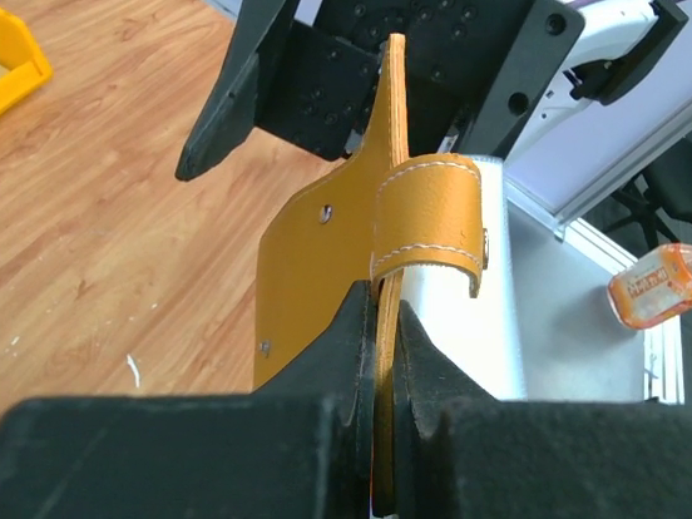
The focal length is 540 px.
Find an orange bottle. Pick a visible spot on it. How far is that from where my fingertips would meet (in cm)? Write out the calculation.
Where the fingertips would meet: pixel (379, 291), depth ≈ 14.9 cm
Orange bottle: pixel (666, 286), depth ≈ 84.8 cm
Ahead = object depth - fingertip depth = 84.8 - 14.9 = 69.9 cm
Right of the fingertips ≈ 44.9 cm
Down from the fingertips ≈ 8.0 cm
Straight-line distance = √(ahead² + right² + down²) = √(69.9² + 44.9² + 8.0²) = 83.5 cm
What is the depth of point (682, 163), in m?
2.381
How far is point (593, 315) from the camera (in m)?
0.910
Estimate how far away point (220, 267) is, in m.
0.633
